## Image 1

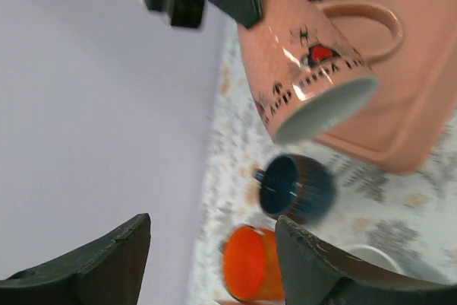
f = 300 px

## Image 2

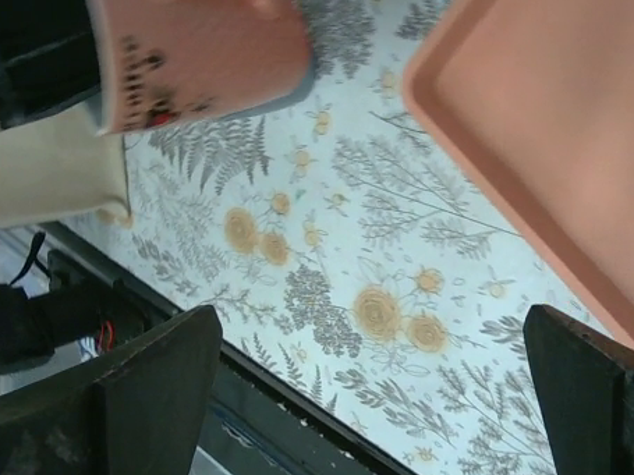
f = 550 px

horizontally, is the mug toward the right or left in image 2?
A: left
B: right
A
